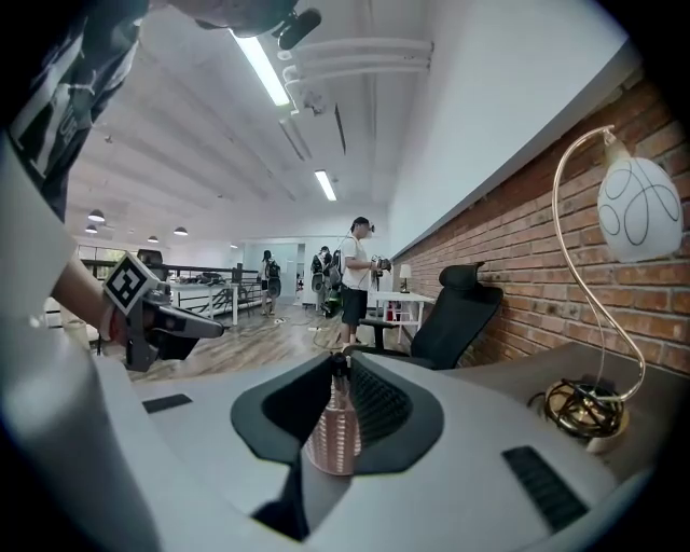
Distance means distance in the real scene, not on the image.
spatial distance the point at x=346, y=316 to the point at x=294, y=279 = 3.9 meters
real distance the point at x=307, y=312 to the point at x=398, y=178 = 3.6 meters
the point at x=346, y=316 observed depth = 1.8 meters
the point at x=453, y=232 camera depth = 1.2 meters
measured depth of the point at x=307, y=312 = 4.1 meters
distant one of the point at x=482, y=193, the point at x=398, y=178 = the point at x=398, y=178
